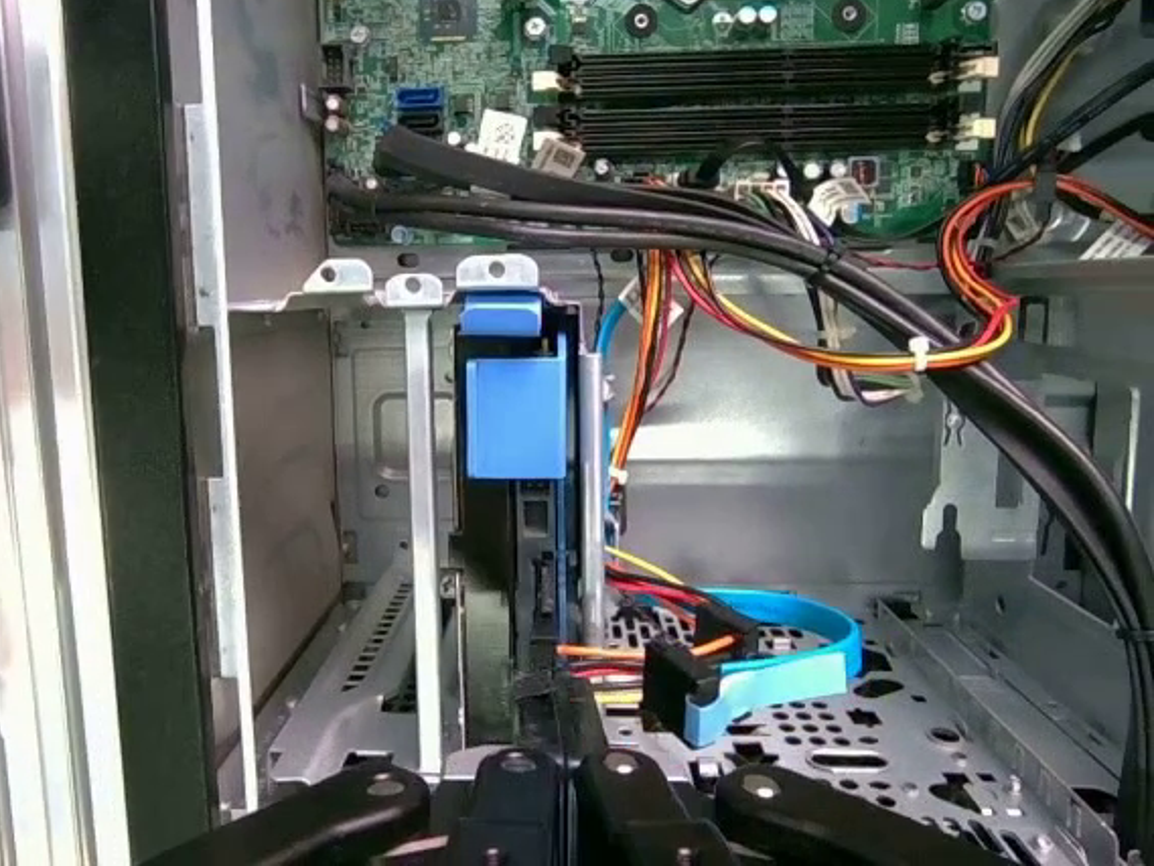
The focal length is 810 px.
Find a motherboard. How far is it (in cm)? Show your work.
Pixel: (593, 35)
Opposite edges: (323, 64), (994, 64)
Span in pixels = 994 - 323 = 671 px
Physical span ≈ 23.8 cm
Depth = focal length * physical span / span in pixels = 810 * 23.8 / 671 = 28.7 cm
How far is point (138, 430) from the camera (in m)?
0.163
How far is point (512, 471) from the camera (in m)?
0.174
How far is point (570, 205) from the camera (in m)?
0.238
